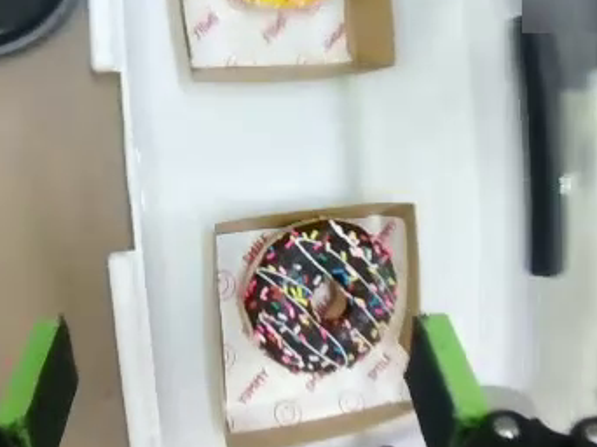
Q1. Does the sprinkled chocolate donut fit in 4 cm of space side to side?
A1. no

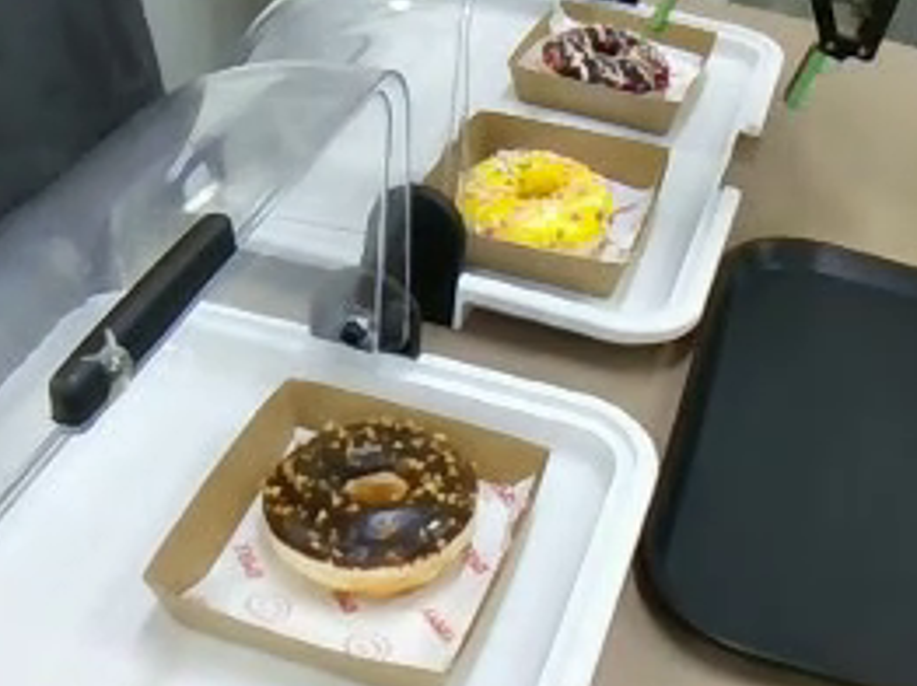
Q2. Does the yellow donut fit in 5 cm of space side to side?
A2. no

